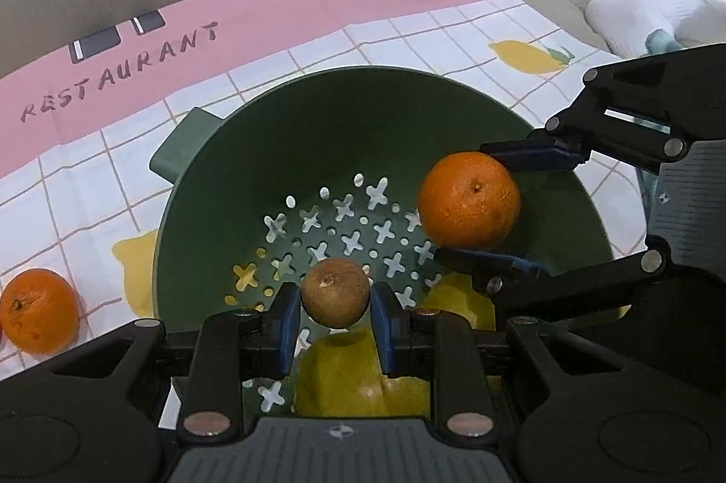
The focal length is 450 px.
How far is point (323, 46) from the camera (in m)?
0.33
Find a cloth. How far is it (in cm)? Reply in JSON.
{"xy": [38, 195], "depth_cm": 23.8}
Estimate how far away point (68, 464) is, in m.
0.04
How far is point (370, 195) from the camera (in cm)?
26.4
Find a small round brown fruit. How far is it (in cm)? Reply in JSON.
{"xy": [335, 292], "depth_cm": 14.8}
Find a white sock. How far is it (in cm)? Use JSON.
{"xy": [656, 18], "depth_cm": 38.5}
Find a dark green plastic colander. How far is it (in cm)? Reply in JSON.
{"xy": [242, 147], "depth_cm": 19.1}
